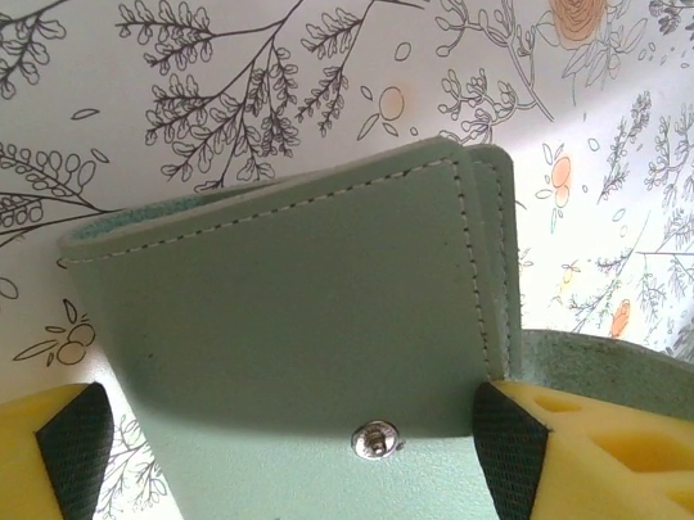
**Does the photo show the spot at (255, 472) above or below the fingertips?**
below

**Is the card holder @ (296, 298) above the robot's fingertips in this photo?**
yes

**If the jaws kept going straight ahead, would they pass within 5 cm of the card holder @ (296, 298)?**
yes

